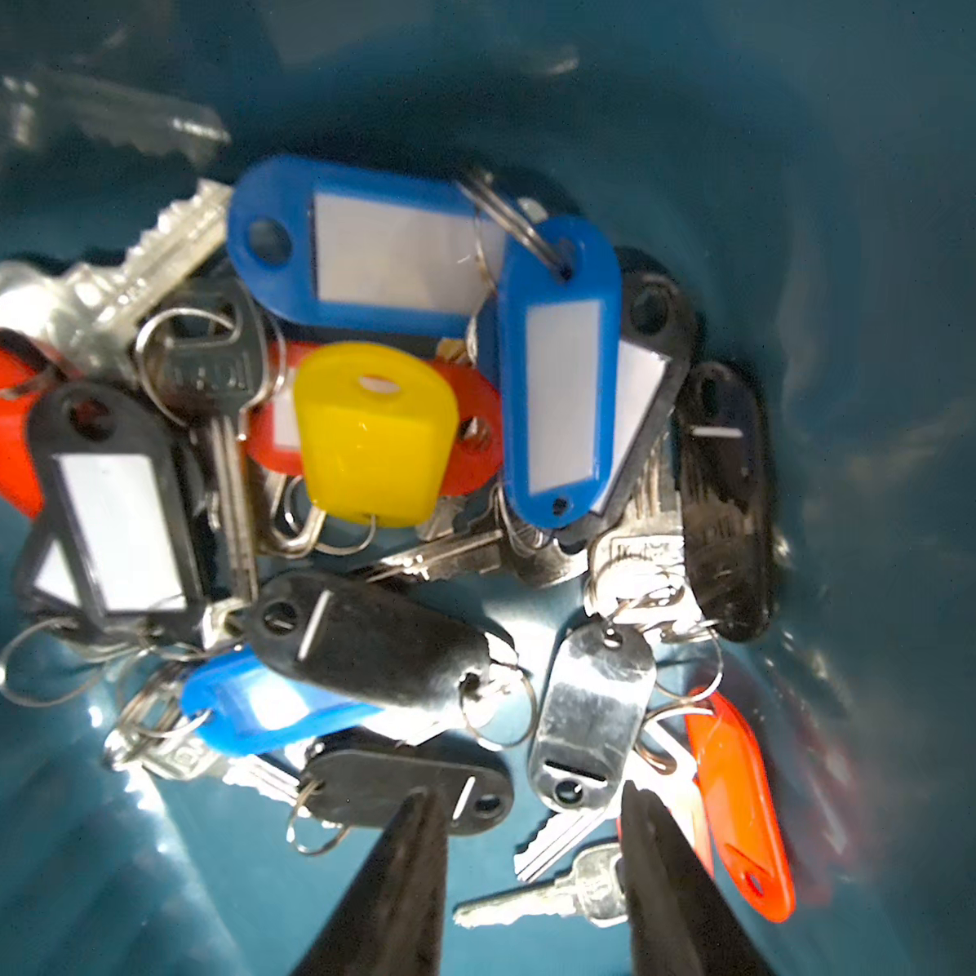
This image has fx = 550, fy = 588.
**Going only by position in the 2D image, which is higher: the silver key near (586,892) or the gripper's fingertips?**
the gripper's fingertips

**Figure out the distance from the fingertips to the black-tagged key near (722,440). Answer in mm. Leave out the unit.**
68

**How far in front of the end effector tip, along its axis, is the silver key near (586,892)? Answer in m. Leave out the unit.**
0.023

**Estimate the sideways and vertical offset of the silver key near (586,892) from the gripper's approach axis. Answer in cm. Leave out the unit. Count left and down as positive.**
-1.3, 6.1

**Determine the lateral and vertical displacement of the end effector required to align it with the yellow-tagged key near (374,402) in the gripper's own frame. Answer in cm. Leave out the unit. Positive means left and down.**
2.3, -6.5

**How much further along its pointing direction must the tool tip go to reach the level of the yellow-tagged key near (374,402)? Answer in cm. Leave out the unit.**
1.2

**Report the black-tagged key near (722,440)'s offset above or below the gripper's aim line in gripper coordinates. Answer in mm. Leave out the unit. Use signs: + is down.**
-55

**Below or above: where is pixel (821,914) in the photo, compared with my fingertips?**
below

